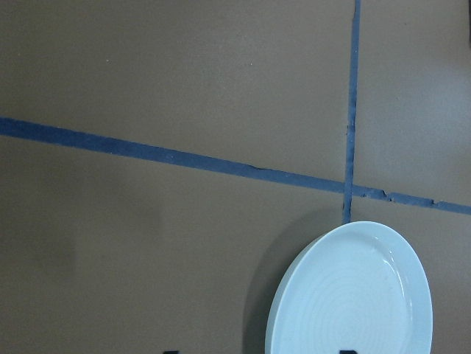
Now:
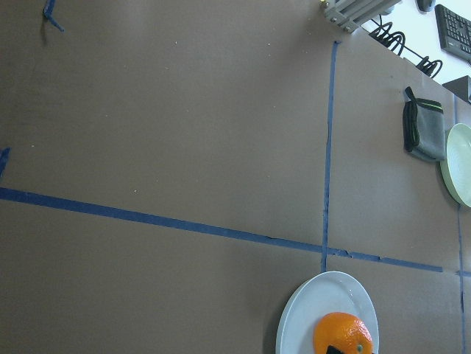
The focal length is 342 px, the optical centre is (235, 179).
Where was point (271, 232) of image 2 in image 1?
[258, 159]
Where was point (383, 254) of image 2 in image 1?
[438, 197]
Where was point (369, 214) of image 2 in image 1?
[418, 136]
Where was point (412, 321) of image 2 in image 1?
out of view
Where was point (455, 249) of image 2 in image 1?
out of view
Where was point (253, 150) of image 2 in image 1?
[223, 18]
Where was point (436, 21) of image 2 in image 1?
out of view
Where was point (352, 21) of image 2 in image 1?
out of view
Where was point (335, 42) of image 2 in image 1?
out of view
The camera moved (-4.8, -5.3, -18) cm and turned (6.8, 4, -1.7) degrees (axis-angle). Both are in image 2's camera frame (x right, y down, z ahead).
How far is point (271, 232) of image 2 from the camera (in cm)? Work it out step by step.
Match in image 1: (258, 159)
Lens distortion: small
Corrected for the turn = (258, 159) rotated by (-6.8, -4, 1.7) degrees = (234, 200)
Shift in x = 234 − 271 = -37 px
Pixels from centre = 234 − 235 = -1 px
Depth = (focal length × move right − pixels from centre × move ahead) / shift = (342 × (-4.8) − (-1) × (-18)) / (-37) = (-1641.6 − 18) / (-37) = -1659.6 / (-37) = 44.9 cm
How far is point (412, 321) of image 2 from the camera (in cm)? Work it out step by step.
Match in image 1: out of view, so can't triangulate
Depth by eye ≈ 58.4 cm
